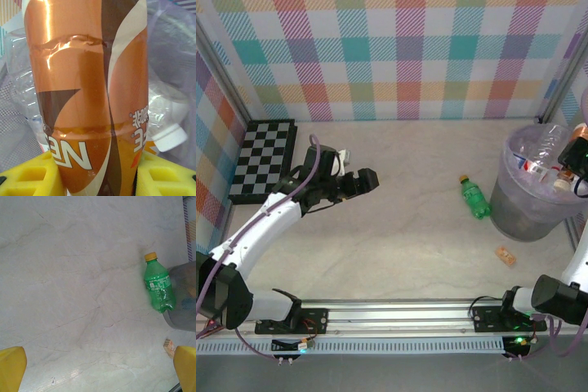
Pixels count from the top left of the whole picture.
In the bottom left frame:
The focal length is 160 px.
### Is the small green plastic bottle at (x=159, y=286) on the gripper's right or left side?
right

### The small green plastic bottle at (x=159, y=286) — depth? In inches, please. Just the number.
15.9

